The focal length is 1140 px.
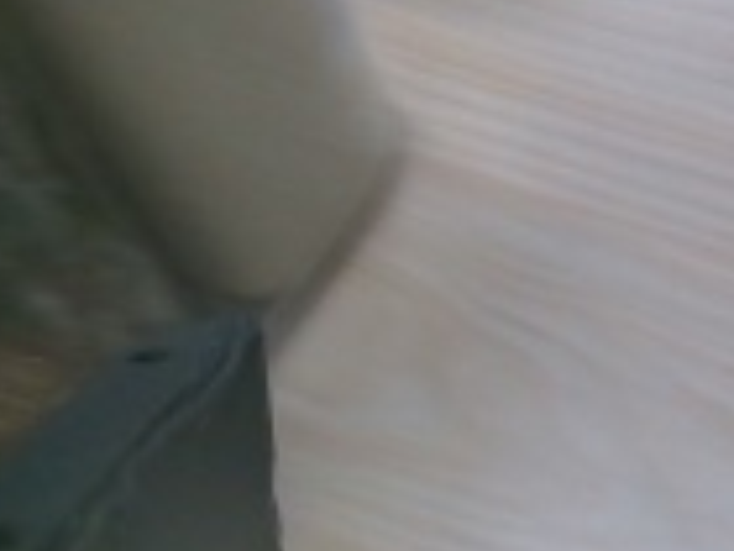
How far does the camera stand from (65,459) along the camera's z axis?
78 mm

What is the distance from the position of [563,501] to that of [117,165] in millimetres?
88

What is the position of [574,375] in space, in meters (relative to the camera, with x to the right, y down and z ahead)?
(0.038, 0.018, 0.202)

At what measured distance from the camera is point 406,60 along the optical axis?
0.892ft

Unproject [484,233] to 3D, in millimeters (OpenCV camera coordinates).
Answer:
(24, -8, 230)

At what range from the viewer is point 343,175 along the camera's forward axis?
0.749 ft

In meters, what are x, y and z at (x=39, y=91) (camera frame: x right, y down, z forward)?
(-0.043, -0.025, 0.168)

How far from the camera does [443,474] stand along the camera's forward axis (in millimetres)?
198

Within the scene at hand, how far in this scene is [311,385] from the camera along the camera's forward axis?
22.0 centimetres

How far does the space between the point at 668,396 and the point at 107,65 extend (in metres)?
0.104

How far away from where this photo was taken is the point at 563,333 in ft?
0.684

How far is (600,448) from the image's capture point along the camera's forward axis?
191 millimetres

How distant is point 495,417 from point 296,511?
0.125 feet

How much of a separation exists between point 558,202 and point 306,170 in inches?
2.00

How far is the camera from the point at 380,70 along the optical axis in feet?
0.895

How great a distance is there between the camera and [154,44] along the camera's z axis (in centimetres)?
18.0

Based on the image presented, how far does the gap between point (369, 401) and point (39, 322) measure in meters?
0.061
